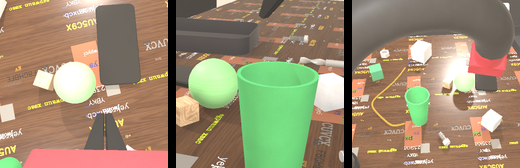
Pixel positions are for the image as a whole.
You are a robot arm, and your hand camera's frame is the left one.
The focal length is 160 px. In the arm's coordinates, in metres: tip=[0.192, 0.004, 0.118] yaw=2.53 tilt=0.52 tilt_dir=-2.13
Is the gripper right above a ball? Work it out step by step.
Ball: pixel (74, 82)
Going straight down, the gripper lands at: (105, 110)
Error right in the image ≈ -0.044 m
Error up in the image ≈ 0.041 m
Image right, in the arm's axes = (cos(yaw), sin(yaw)) = (cos(2.53), sin(2.53)) = (-0.819, 0.574)
Image up, in the arm's axes = (-sin(yaw), cos(yaw)) = (-0.574, -0.819)
Move = error right × image right + error up × image up = -0.044 × (-0.819, 0.574) + 0.041 × (-0.574, -0.819) = (0.013, -0.059) m
New position = tip + move = (0.192, 0.004) + (0.013, -0.059) = (0.205, -0.055) m
Length of the move = √(0.013² + (-0.059)²) = 0.060 m
Lined up (within 0.02 m)? 0.060 ≥ 0.02, so no
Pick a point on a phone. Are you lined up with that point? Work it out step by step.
Phone: pixel (118, 44)
Going straight down, the gripper lands at: (105, 110)
Error right in the image ≈ 0.020 m
Error up in the image ≈ 0.118 m
Image right, in the arm's axes = (cos(yaw), sin(yaw)) = (cos(2.53), sin(2.53)) = (-0.819, 0.574)
Image up, in the arm's axes = (-sin(yaw), cos(yaw)) = (-0.574, -0.819)
Move = error right × image right + error up × image up = 0.020 × (-0.819, 0.574) + 0.118 × (-0.574, -0.819) = (-0.084, -0.085) m
New position = tip + move = (0.192, 0.004) + (-0.084, -0.085) = (0.108, -0.081) m
Length of the move = √((-0.084)² + (-0.085)²) = 0.120 m
Lined up (within 0.02 m)? 0.120 ≥ 0.02, so no
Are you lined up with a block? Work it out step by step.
Block: pixel (44, 80)
Going straight down, the gripper lands at: (105, 110)
Error right in the image ≈ -0.101 m
Error up in the image ≈ 0.049 m
Image right, in the arm's axes = (cos(yaw), sin(yaw)) = (cos(2.53), sin(2.53)) = (-0.819, 0.574)
Image up, in the arm's axes = (-sin(yaw), cos(yaw)) = (-0.574, -0.819)
Move = error right × image right + error up × image up = -0.101 × (-0.819, 0.574) + 0.049 × (-0.574, -0.819) = (0.055, -0.098) m
New position = tip + move = (0.192, 0.004) + (0.055, -0.098) = (0.247, -0.094) m
Length of the move = √(0.055² + (-0.098)²) = 0.112 m
Lined up (within 0.02 m)? 0.112 ≥ 0.02, so no
